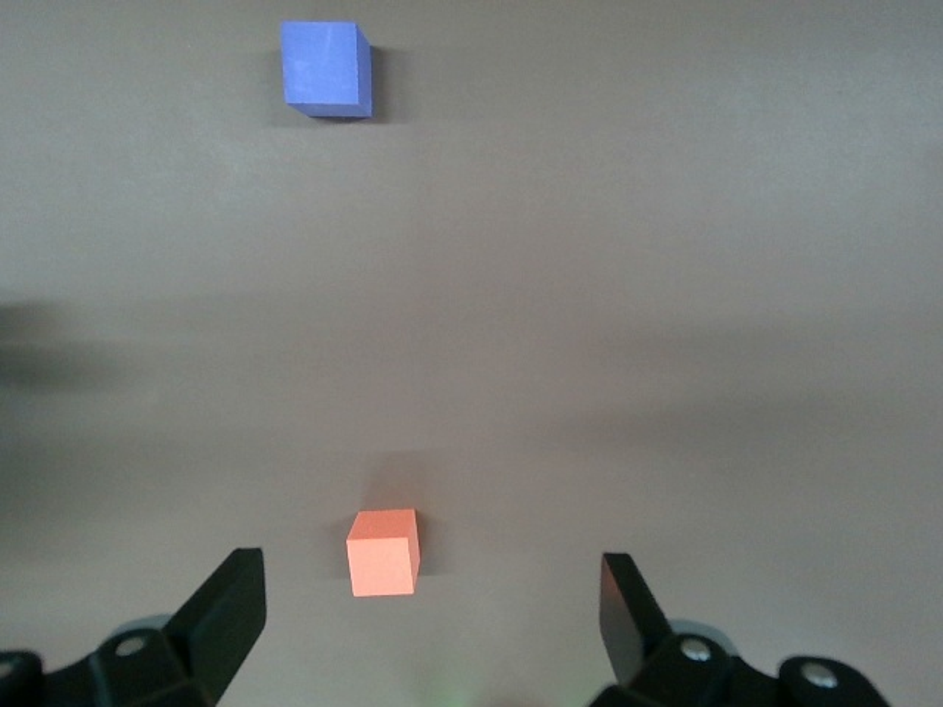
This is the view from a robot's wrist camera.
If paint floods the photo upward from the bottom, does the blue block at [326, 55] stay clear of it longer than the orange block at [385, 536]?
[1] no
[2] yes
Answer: [2] yes
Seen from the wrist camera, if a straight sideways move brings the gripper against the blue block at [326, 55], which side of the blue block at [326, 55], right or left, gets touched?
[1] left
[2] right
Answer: [2] right
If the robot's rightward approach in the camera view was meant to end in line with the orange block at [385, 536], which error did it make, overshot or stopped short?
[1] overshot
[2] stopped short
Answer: [1] overshot
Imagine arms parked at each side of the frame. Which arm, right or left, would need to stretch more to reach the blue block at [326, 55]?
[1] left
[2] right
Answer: [2] right
